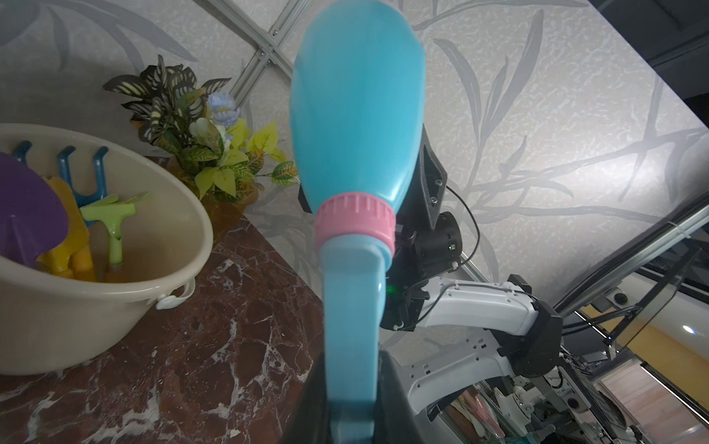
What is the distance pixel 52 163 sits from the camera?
27.6 cm

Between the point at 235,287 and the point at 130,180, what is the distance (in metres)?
0.288

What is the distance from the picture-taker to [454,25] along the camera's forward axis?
63.4cm

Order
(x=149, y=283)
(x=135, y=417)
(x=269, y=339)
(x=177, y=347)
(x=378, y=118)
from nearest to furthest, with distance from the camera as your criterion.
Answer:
1. (x=378, y=118)
2. (x=149, y=283)
3. (x=135, y=417)
4. (x=177, y=347)
5. (x=269, y=339)

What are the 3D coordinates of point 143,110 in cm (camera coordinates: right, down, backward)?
(-32.5, -16.1, -38.6)

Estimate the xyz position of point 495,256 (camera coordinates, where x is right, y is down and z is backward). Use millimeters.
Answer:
(393, 89, -710)

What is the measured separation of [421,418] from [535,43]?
0.953 meters

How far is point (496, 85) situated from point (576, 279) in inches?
20.47

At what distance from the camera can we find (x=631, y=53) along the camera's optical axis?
0.575m

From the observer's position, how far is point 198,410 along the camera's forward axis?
36.0 cm

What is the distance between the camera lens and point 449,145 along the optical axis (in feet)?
2.245

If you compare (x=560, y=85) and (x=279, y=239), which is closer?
(x=560, y=85)

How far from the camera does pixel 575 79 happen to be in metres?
0.604

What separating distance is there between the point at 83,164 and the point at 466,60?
76.8cm

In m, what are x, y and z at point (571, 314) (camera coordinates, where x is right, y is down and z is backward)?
(0.564, 0.225, -0.665)

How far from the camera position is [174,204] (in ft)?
1.181

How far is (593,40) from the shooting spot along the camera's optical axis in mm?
585

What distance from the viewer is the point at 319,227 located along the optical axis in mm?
82

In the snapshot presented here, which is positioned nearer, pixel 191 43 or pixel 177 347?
pixel 177 347

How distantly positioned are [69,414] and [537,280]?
918 millimetres

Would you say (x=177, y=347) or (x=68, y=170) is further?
(x=177, y=347)

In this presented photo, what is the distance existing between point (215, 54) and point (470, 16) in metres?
0.636

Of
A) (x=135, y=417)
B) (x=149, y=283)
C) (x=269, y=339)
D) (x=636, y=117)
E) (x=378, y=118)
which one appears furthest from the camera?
(x=636, y=117)
